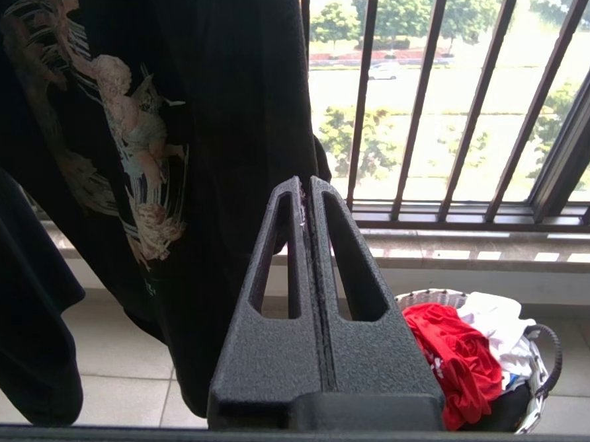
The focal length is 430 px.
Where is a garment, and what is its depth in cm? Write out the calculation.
Pixel: (452, 343)
Opposite edges: (437, 303), (480, 417)
Apparent size = sqrt((480 - 437)^2 + (417 - 303)^2) = 122 px
Real size: about 24.1 cm
Distance = focal length * real size / apparent size = 430 * 24.1 / 122 = 84.9 cm
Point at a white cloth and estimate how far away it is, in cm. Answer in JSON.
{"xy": [490, 312], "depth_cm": 90.4}
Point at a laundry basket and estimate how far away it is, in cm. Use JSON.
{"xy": [448, 297], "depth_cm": 96.8}
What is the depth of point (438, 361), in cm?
74.9
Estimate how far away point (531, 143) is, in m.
1.039
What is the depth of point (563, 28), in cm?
82.2
